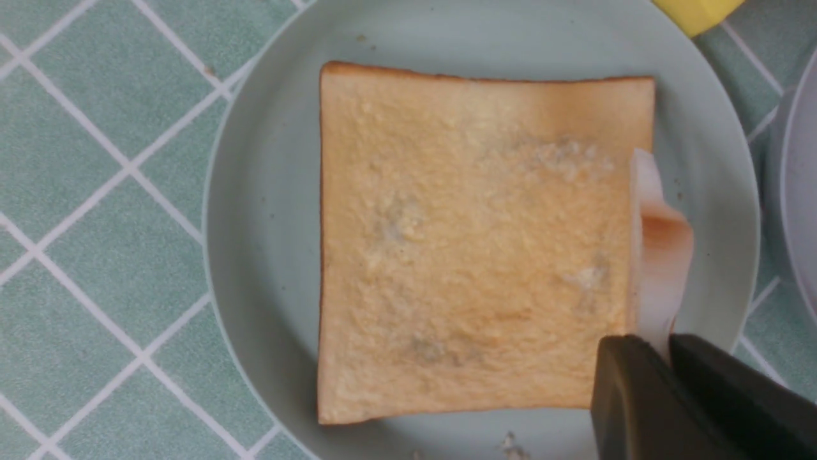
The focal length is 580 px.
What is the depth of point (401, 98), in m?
0.182
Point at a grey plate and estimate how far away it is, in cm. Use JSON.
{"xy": [509, 39], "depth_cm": 20.8}
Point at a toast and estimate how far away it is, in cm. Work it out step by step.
Position in the image: (480, 221)
Edge pixels: (485, 409), (487, 79)
Size in pixels = √((487 - 485)² + (409 - 79)²) = 330 px
True size ≈ 10.5 cm
Depth = focal length × true size / size in pixels = 580 × 10.5 / 330 = 18.5 cm
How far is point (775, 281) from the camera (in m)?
0.233
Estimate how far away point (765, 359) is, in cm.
23.1
